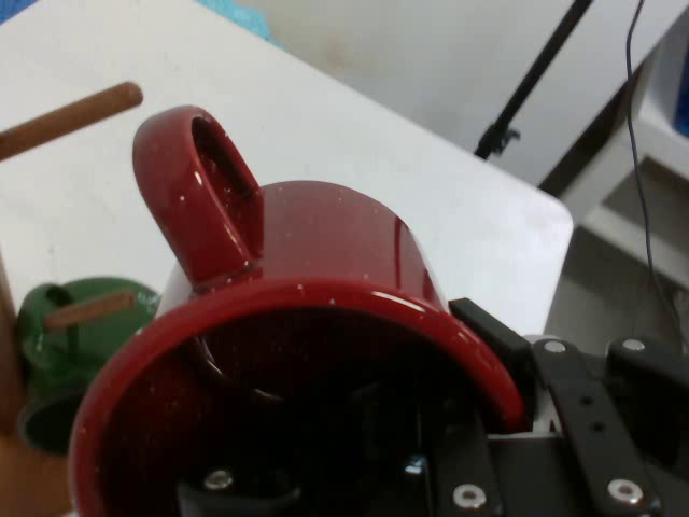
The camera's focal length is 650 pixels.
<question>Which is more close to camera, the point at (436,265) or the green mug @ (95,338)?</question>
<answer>green mug @ (95,338)</answer>
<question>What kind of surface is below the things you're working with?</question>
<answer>A white tabletop</answer>
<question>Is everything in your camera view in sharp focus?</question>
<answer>No, the image is somewhat soft, and the background is blurry.</answer>
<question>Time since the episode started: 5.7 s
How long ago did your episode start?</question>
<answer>It started 5.7 seconds ago.</answer>
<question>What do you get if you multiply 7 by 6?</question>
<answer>It's 42</answer>
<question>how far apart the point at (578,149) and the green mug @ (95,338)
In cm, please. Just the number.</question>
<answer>177.2</answer>
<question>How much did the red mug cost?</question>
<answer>I can't tell the mug's price from the photo.</answer>
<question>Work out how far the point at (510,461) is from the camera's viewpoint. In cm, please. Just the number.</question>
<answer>11.2</answer>
